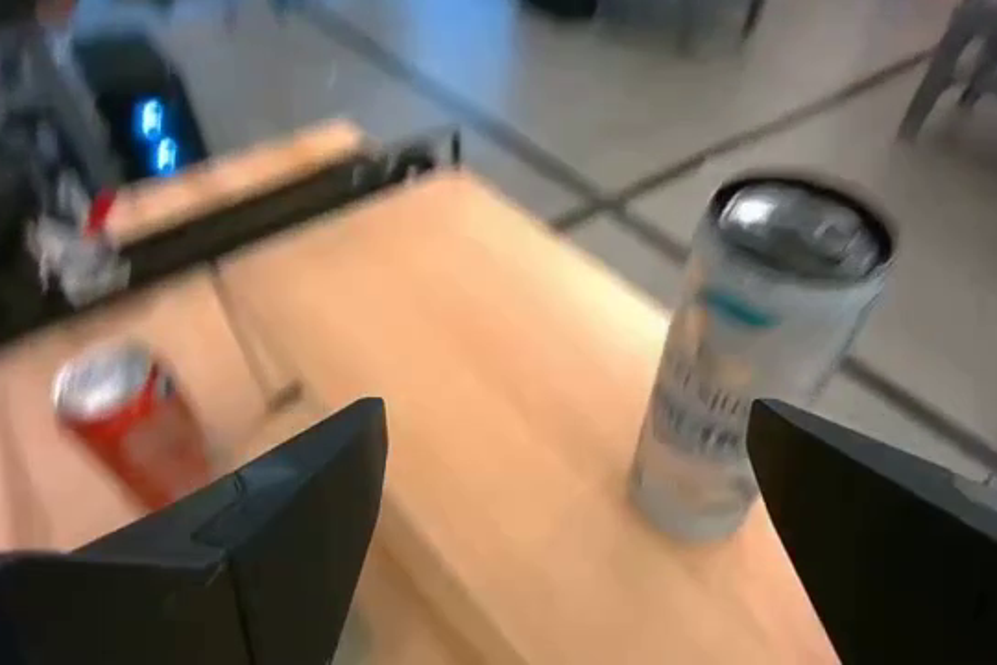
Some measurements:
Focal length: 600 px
If you nudge a selection box from the red can at (120, 407) to the silver can at (794, 242) on this image using arrow keys, do you press right or left? Return JSON. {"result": "right"}
Which side of the red can at (120, 407) is the silver can at (794, 242) on, right or left? Return JSON. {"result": "right"}
If the red can at (120, 407) is ranked as less distant from the camera than the silver can at (794, 242), is that ranking wrong or correct? Return JSON. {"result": "wrong"}
If the camera were focused on the silver can at (794, 242), would switching to the red can at (120, 407) mean focusing nearer? Return JSON. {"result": "no"}
